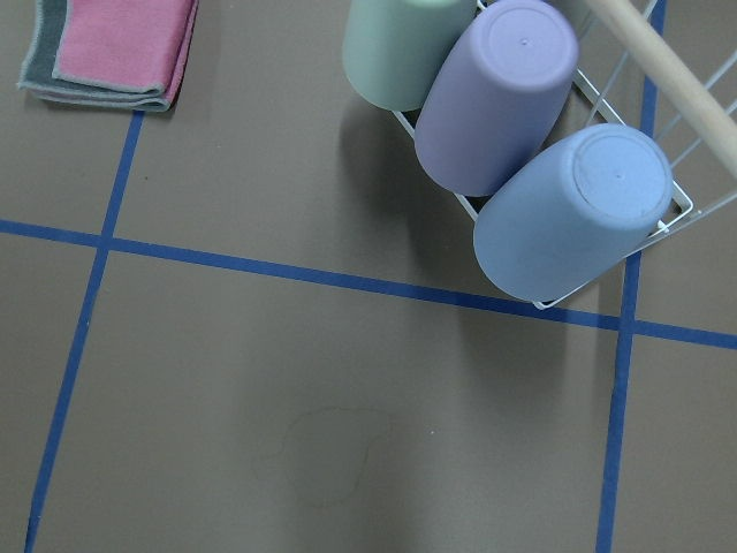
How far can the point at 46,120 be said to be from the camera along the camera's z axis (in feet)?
1.451

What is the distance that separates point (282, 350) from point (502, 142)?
0.218 meters

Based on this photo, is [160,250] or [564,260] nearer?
[564,260]

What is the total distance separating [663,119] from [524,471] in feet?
0.927

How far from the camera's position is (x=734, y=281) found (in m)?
0.380

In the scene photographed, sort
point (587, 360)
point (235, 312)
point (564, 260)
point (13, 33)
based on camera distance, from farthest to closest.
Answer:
point (13, 33)
point (235, 312)
point (587, 360)
point (564, 260)

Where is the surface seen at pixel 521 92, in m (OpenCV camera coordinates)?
(0.072, -0.086, 0.251)

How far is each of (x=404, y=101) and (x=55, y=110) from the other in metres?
0.302

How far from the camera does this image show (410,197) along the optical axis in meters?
0.408

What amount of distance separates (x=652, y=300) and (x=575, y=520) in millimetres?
163

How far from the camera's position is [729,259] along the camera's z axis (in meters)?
0.382

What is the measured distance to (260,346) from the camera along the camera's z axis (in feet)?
1.306

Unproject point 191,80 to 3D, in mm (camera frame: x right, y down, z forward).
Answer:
(-146, -161, 438)

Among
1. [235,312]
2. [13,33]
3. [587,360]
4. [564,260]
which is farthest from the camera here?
[13,33]

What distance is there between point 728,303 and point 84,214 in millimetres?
492

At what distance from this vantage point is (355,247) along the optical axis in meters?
0.405

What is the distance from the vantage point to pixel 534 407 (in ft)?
1.235

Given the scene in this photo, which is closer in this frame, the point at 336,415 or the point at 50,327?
the point at 336,415

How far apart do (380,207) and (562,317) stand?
0.157m

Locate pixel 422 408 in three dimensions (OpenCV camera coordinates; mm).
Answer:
(38, 96, 382)

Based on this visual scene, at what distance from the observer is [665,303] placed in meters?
0.381

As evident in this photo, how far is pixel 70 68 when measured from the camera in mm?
433

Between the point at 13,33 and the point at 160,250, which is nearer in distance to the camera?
the point at 160,250
